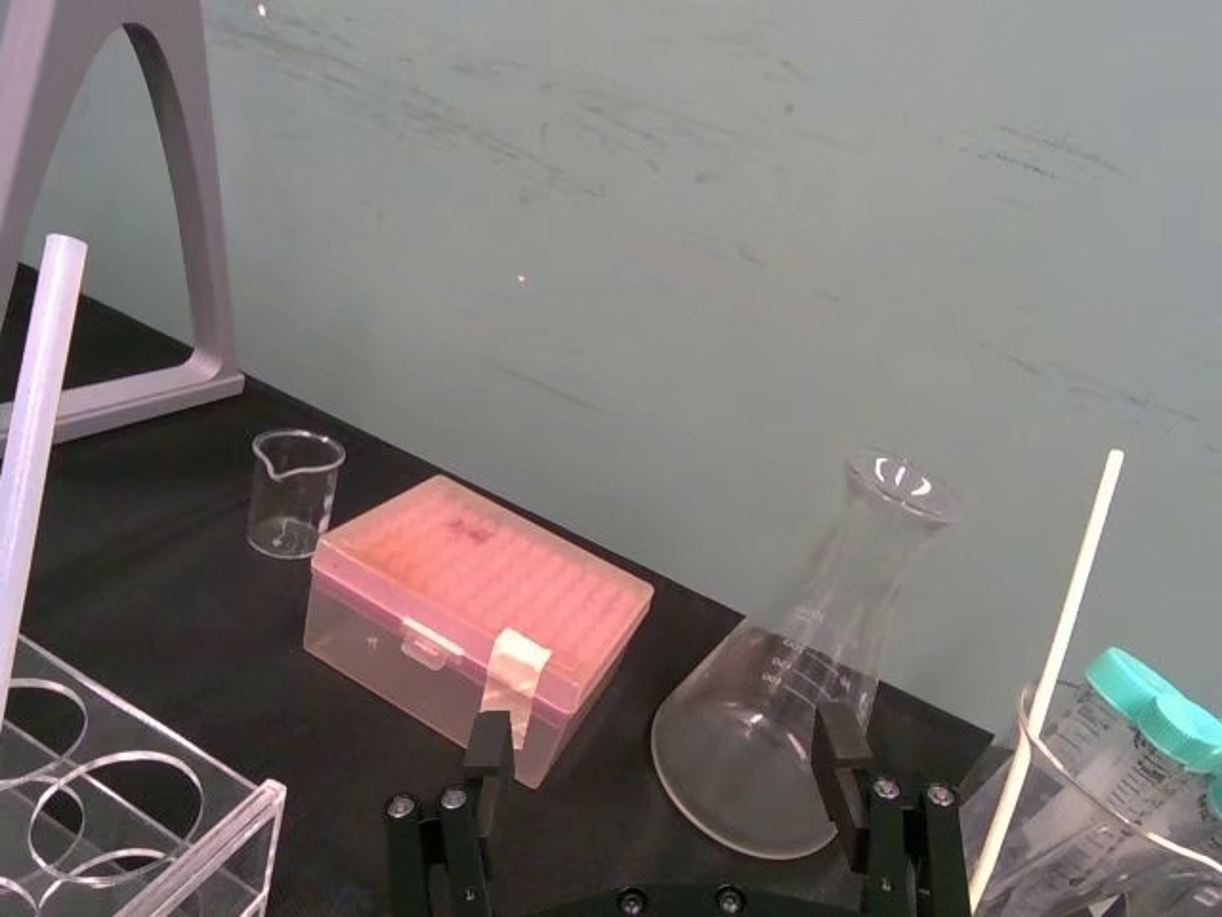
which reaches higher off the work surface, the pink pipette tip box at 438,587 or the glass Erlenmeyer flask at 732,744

The glass Erlenmeyer flask.

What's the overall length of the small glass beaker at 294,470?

6.0 cm.

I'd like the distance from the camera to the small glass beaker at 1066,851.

24.2 cm.

